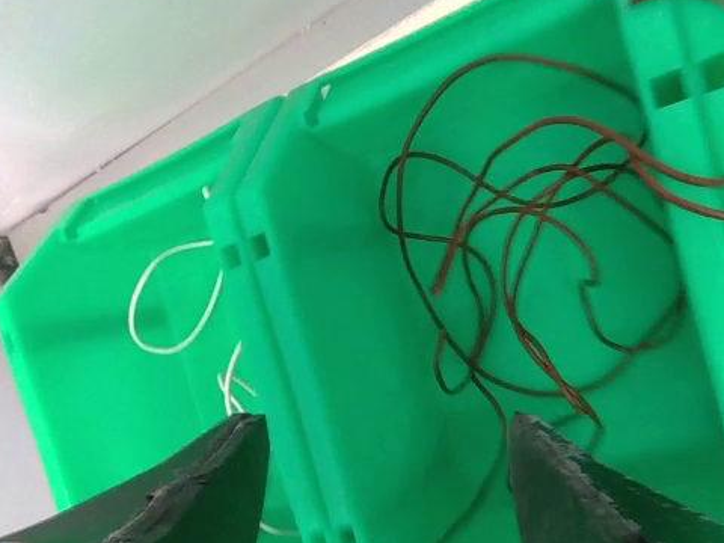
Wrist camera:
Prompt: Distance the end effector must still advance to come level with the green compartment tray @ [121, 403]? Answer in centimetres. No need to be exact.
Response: 7

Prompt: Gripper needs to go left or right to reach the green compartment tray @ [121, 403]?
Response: left

